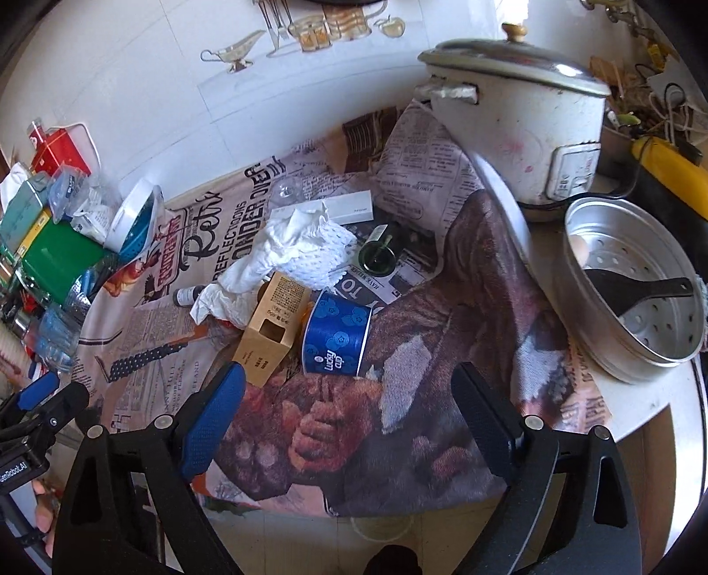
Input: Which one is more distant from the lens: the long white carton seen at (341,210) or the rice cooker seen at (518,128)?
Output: The more distant is the long white carton.
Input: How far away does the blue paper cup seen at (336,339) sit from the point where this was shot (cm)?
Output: I'd say 19.8 cm.
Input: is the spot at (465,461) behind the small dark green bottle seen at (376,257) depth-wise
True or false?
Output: False.
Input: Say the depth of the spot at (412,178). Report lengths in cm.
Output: The spot at (412,178) sits about 30.2 cm away.
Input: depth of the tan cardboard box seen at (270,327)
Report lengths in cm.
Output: Roughly 21.5 cm from the viewpoint.
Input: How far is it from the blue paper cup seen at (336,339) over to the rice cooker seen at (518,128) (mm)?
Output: 261 mm
